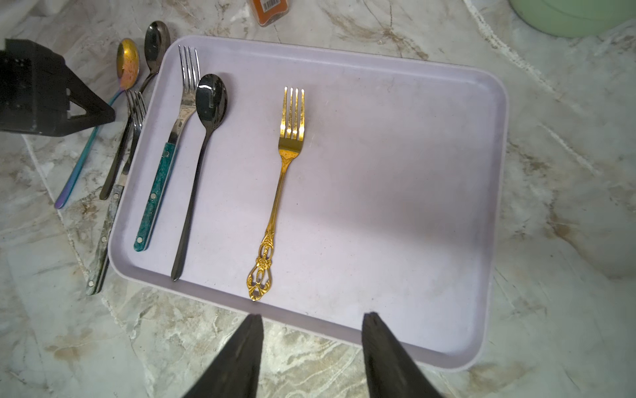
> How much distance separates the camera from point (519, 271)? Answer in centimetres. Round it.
21 cm
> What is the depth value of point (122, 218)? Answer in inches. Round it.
10 in
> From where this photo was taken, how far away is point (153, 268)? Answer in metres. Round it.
0.24 m
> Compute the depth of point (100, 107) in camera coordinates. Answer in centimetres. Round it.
26 cm
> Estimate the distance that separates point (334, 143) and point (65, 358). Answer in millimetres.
364 mm
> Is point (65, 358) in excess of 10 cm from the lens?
Yes
